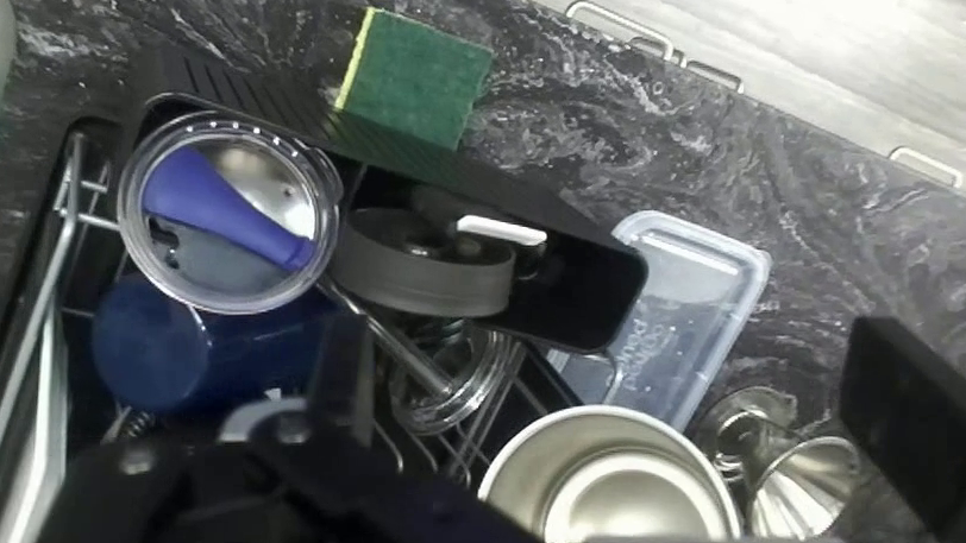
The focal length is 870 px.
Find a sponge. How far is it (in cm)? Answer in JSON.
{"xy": [412, 87], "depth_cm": 52.8}
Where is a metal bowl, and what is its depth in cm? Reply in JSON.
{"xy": [597, 477], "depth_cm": 35.6}
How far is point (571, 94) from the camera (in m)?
0.586
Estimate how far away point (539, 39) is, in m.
0.563
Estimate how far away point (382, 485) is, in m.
0.097
